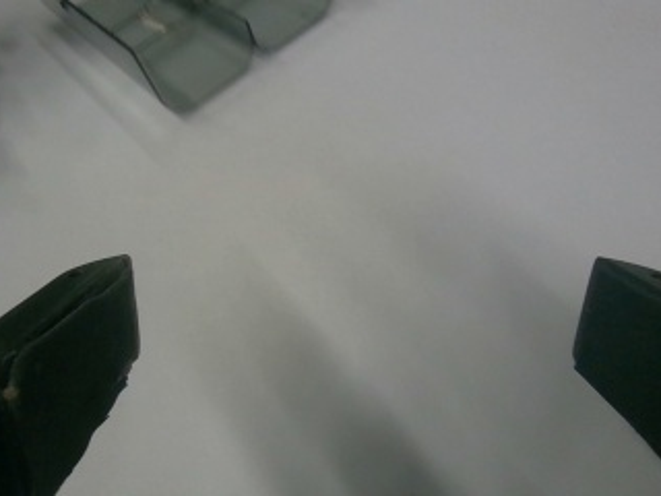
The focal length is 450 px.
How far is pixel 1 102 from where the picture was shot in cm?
27.9

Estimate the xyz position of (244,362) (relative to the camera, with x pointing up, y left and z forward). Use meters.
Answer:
(-0.042, 0.031, 0.162)

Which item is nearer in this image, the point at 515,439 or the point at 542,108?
the point at 515,439

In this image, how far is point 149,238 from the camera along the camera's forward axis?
20.0 centimetres

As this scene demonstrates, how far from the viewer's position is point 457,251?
172 millimetres

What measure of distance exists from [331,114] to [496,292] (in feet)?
0.39

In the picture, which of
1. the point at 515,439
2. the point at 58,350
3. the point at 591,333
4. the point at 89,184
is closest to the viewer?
the point at 58,350

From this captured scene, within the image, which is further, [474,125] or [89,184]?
[89,184]

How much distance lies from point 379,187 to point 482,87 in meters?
0.07

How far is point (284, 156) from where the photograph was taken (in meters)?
0.21

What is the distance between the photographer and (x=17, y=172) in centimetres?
24.0

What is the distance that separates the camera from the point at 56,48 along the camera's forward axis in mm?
301

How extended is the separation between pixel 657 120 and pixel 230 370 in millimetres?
198

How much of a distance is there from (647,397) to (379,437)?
0.274 feet

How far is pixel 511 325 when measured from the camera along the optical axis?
15.5cm

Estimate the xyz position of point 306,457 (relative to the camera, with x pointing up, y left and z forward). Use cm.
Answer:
(-6.7, 0.8, 14.2)

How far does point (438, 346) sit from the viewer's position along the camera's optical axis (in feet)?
0.51
